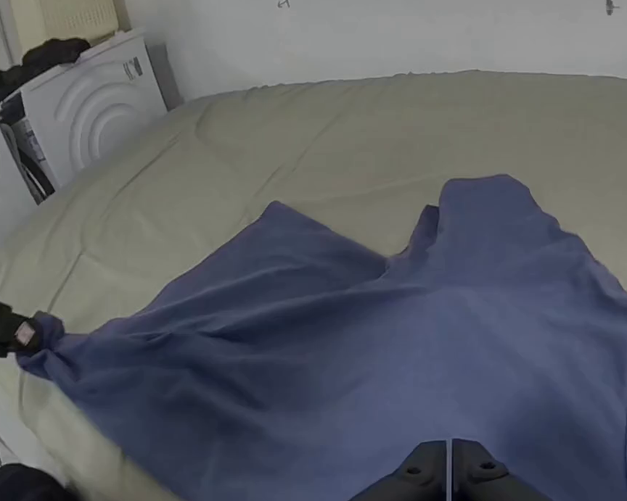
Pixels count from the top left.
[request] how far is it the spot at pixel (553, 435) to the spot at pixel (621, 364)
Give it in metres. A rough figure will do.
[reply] 0.08 m
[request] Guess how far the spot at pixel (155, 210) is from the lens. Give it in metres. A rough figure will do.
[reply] 0.73 m
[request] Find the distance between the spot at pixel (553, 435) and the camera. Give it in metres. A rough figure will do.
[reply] 0.22 m
